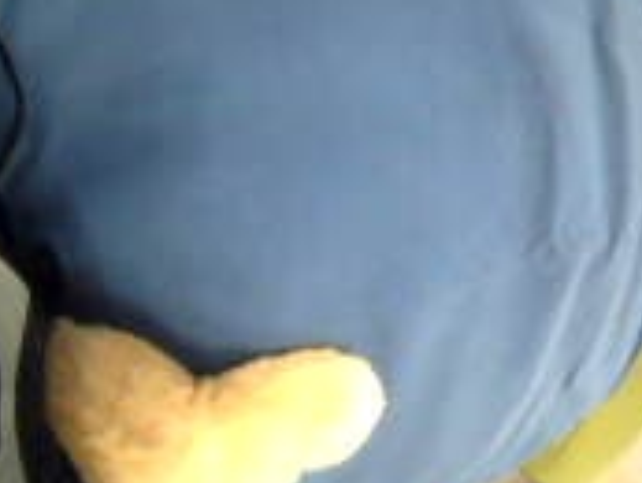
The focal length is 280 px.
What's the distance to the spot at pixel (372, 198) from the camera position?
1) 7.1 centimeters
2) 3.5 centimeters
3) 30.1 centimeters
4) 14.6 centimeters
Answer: 1)
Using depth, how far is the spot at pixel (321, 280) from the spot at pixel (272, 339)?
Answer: 2.3 centimeters.
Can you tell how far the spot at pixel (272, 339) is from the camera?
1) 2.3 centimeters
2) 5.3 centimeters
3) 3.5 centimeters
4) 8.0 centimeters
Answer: 4)
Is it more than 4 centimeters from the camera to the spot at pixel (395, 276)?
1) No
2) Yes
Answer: 2)
